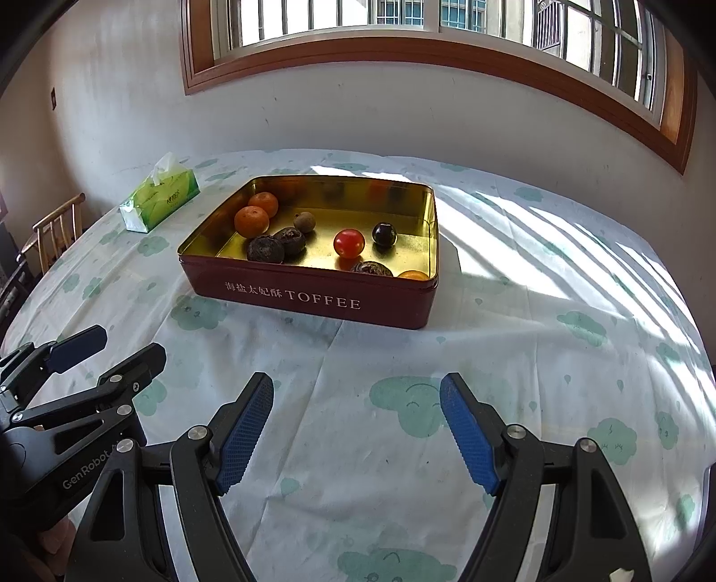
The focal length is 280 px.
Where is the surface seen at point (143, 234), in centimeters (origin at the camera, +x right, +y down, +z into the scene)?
(-35.6, -11.7, 34.8)

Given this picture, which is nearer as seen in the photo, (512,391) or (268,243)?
(512,391)

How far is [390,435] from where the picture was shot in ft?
0.536

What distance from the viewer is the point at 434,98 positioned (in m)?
0.483

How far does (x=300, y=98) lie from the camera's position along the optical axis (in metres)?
0.568

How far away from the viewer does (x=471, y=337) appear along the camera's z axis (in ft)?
0.702

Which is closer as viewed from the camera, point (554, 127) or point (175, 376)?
point (175, 376)

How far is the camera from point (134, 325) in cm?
22.1

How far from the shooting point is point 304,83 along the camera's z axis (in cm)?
53.5

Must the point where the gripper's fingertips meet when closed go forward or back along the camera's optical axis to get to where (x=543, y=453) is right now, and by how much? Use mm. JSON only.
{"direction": "back", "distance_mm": 72}

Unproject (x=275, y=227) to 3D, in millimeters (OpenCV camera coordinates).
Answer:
(-102, -97, 326)

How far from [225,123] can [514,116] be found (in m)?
0.823

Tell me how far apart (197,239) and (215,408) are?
0.174 metres

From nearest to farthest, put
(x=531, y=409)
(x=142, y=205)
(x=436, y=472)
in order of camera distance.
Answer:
(x=436, y=472), (x=531, y=409), (x=142, y=205)

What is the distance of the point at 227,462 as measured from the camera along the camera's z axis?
0.062 metres

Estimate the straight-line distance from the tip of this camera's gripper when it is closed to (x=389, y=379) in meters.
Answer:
0.068

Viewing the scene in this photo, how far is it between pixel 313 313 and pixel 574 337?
9.93 inches

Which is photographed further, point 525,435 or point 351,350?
point 351,350

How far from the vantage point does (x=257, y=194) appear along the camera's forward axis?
0.325 metres

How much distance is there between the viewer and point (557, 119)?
0.396m

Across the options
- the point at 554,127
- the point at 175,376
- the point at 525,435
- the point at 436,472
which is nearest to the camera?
the point at 525,435

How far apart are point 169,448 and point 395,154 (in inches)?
28.12

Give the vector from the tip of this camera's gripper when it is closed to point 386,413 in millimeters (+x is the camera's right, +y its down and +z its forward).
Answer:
(19, 36, 44)

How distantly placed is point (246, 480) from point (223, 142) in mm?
943

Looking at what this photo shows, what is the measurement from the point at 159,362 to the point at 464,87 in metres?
0.703

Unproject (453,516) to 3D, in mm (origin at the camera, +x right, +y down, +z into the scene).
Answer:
(59, 128, 123)

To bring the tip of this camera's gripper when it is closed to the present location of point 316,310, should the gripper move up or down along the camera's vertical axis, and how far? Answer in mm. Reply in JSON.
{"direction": "up", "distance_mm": 31}
